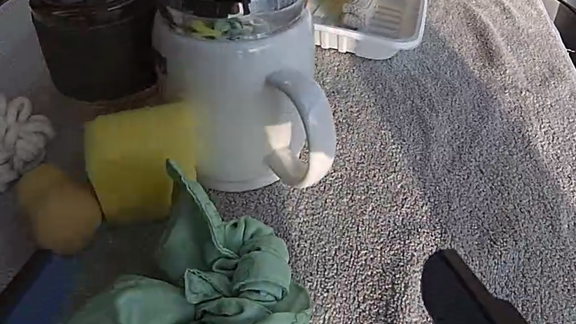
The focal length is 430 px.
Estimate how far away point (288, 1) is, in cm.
18.8
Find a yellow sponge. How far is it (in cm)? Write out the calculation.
Pixel: (127, 148)
Endpoints: (87, 173), (195, 156)
Size in the image = sqrt((195 - 87)^2 + (173 - 156)^2) = 109 px
True size ≈ 5.1 cm
Distance from the camera = focal length * true size / size in the image = 430 * 5.1 / 109 = 20.1 cm
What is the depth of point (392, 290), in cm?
19.7
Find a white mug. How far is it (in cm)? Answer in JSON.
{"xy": [255, 97], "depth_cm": 20.6}
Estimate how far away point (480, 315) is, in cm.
7.4
